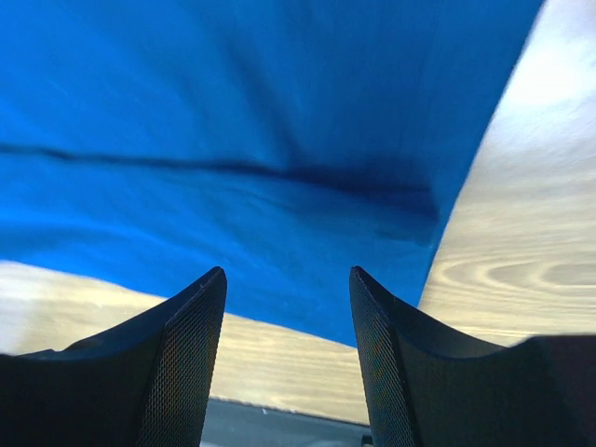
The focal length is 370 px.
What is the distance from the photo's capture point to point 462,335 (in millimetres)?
80

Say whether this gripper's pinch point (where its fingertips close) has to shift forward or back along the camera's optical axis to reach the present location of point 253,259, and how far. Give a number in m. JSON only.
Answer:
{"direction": "forward", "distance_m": 0.067}

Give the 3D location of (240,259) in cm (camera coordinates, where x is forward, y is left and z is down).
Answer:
(22.0, 3.6, 2.0)

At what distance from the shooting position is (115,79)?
0.162m

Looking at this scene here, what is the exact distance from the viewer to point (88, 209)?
0.741 feet

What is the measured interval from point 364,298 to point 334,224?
7.1 cm

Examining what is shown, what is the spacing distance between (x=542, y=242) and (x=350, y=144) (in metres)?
0.095

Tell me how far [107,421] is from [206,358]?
0.184 feet

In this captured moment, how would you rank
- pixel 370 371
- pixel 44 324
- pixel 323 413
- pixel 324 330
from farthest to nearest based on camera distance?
pixel 44 324 → pixel 323 413 → pixel 324 330 → pixel 370 371

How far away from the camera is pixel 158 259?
0.245m

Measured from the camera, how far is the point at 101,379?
2.28 inches

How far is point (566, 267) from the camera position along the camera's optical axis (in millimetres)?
164

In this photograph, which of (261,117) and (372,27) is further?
(261,117)

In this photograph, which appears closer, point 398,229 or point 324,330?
point 398,229

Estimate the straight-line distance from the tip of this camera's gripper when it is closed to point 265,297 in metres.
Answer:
0.092

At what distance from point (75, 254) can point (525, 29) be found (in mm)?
288

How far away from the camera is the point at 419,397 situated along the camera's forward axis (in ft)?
0.202

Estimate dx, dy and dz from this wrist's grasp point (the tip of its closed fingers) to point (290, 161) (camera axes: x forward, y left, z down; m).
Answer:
(0.017, -0.001, -0.049)

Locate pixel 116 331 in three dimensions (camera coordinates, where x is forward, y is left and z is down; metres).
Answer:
(0.085, 0.043, 0.025)

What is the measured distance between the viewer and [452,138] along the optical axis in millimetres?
141

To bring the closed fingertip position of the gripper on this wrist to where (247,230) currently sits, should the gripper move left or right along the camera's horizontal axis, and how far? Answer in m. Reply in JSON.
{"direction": "left", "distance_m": 0.023}

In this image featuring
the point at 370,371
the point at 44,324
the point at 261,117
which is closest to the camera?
the point at 370,371

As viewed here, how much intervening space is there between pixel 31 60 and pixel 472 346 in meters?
0.211

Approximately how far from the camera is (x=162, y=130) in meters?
0.173

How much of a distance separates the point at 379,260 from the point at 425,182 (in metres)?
0.052

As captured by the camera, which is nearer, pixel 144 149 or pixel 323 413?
pixel 144 149

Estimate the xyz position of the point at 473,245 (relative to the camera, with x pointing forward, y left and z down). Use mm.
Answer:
(170, -81, 9)
